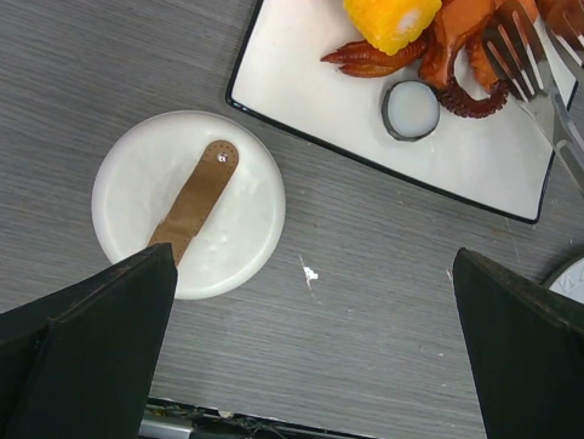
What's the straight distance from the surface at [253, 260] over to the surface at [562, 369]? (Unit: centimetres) 20.7
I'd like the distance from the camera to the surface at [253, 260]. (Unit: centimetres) 27.6
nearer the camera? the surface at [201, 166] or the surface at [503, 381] surface at [503, 381]
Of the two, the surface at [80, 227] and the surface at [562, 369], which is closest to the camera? surface at [562, 369]
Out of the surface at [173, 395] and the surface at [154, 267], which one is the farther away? surface at [173, 395]
